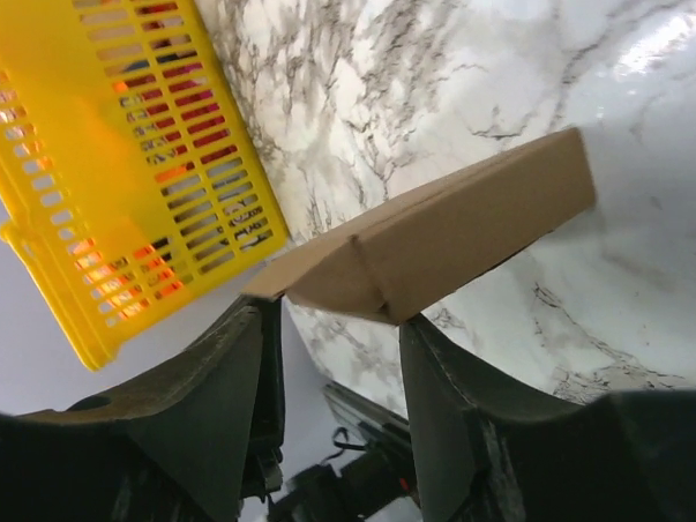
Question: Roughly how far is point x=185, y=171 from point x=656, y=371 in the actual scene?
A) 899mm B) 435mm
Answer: B

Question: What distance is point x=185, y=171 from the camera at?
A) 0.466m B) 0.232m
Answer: A

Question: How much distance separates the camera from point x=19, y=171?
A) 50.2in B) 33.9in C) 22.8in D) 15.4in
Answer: D

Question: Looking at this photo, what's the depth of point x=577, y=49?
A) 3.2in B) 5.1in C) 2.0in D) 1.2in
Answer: B

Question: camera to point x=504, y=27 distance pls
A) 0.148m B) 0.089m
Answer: A

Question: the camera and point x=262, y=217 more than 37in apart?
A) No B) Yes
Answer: A

